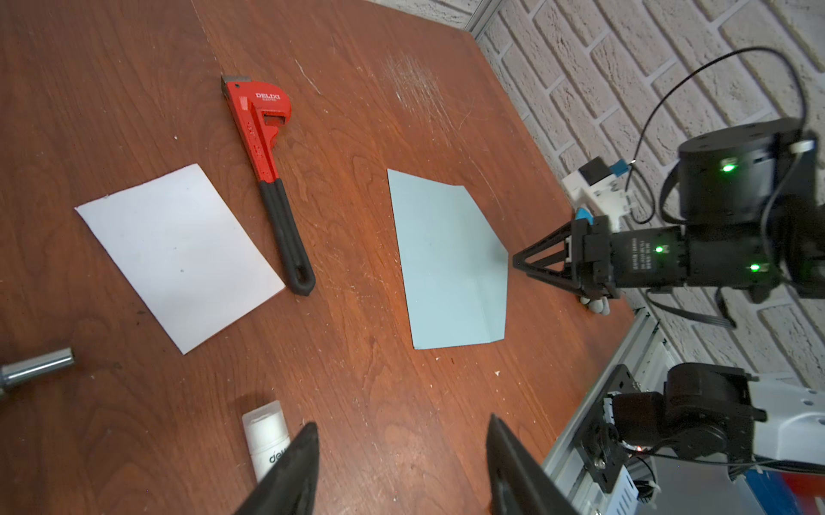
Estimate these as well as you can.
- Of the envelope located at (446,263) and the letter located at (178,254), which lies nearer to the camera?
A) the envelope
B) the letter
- B) the letter
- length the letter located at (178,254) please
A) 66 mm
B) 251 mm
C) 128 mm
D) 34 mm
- C) 128 mm
